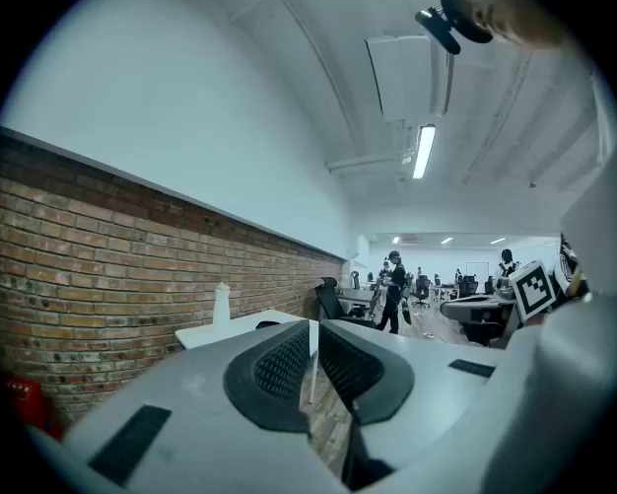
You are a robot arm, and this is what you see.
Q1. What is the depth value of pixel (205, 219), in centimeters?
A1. 81.4

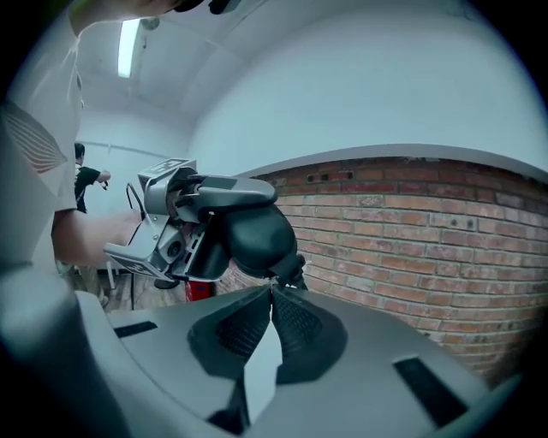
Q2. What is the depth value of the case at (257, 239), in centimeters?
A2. 11.2

